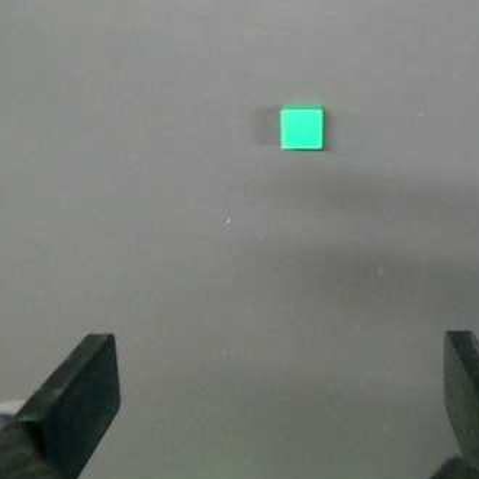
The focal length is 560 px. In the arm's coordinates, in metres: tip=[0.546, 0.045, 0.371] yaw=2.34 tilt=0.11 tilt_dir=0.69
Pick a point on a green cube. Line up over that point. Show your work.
Green cube: at (302, 122)
Going straight down, the gripper lands at: (310, 148)
Error right in the picture ≈ -0.006 m
Error up in the picture ≈ 0.024 m
Picture right, in the arm's axes = (cos(yaw), sin(yaw)) = (cos(2.34), sin(2.34)) = (-0.696, 0.718)
Picture up, in the arm's axes = (-sin(yaw), cos(yaw)) = (-0.718, -0.696)
Move = error right * picture right + error up * picture up = -0.006 * (-0.696, 0.718) + 0.024 * (-0.718, -0.696) = (-0.013, -0.021) m
Goal = tip + move = (0.546, 0.045) + (-0.013, -0.021) = (0.533, 0.024) m
Length of the move = sqrt((-0.013)^2 + (-0.021)^2) = 0.025 m
Lined up already (within 0.02 m)? 0.025 >= 0.02, so no
